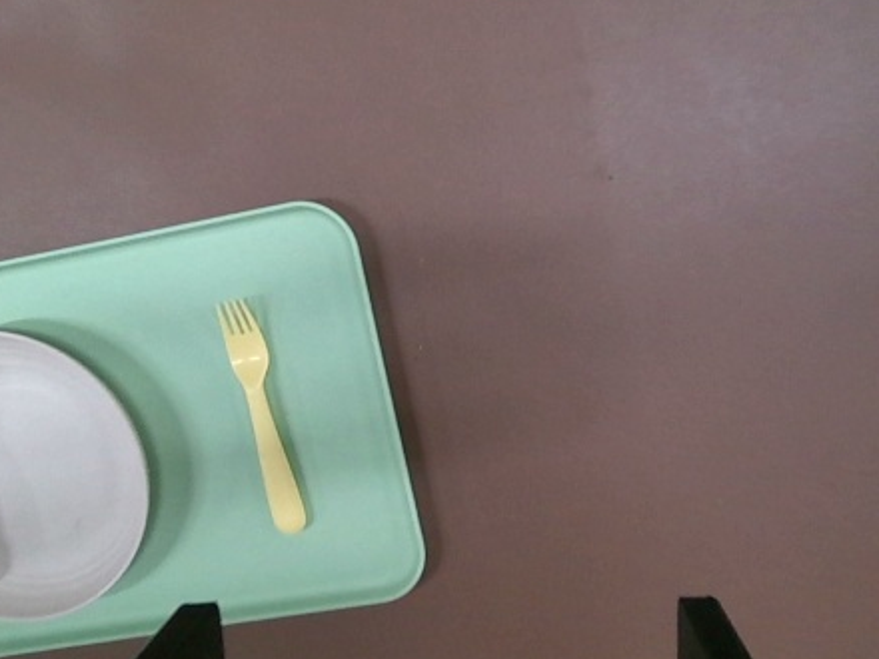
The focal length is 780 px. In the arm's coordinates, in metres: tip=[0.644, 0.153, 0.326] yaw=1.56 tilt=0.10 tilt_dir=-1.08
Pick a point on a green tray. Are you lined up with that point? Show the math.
Green tray: at (122, 304)
Where the gripper would land: (527, 338)
Error right in the image ≈ -0.260 m
Error up in the image ≈ 0.022 m
Image right, in the arm's axes = (cos(yaw), sin(yaw)) = (cos(1.56), sin(1.56)) = (0.011, 1.000)
Image up, in the arm's axes = (-sin(yaw), cos(yaw)) = (-1.000, 0.011)
Move = error right * image right + error up * image up = -0.260 * (0.011, 1.000) + 0.022 * (-1.000, 0.011) = (-0.025, -0.260) m
Target = tip + move = (0.644, 0.153) + (-0.025, -0.260) = (0.619, -0.107) m
Length of the move = sqrt((-0.025)^2 + (-0.260)^2) = 0.261 m
Lined up (within 0.02 m)? 0.261 >= 0.02, so no
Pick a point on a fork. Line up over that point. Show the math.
Fork: at (246, 344)
Where the gripper would land: (527, 338)
Error right in the image ≈ -0.178 m
Error up in the image ≈ -0.003 m
Image right, in the arm's axes = (cos(yaw), sin(yaw)) = (cos(1.56), sin(1.56)) = (0.011, 1.000)
Image up, in the arm's axes = (-sin(yaw), cos(yaw)) = (-1.000, 0.011)
Move = error right * image right + error up * image up = -0.178 * (0.011, 1.000) + (-0.003) * (-1.000, 0.011) = (0.001, -0.178) m
Target = tip + move = (0.644, 0.153) + (0.001, -0.178) = (0.645, -0.025) m
Length of the move = sqrt(0.001^2 + (-0.178)^2) = 0.178 m
Already lined up (within 0.02 m)? 0.178 >= 0.02, so no
